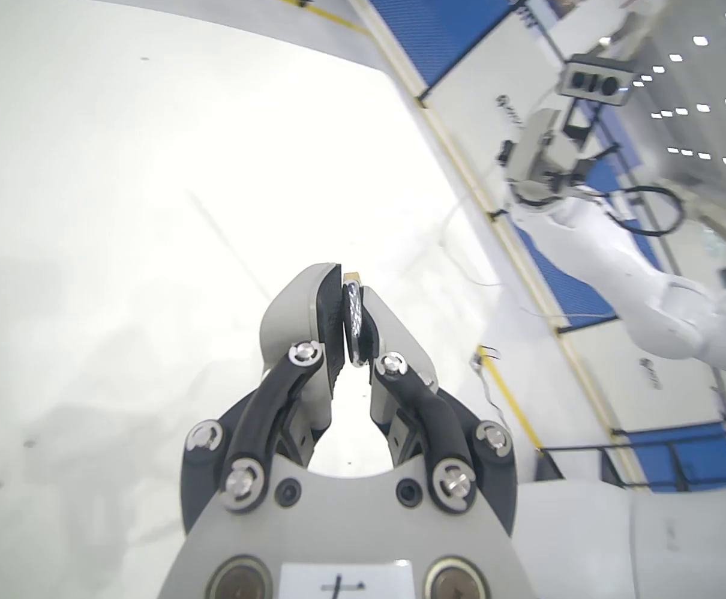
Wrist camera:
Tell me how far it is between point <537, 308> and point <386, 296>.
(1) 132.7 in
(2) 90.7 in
1
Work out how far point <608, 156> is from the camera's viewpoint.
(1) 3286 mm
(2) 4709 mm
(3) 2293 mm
3
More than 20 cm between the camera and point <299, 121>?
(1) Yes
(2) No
1
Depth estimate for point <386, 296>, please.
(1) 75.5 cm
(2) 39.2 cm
2
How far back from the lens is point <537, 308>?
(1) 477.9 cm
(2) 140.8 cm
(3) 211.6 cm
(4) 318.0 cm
4
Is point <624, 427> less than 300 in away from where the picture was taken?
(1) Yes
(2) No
1
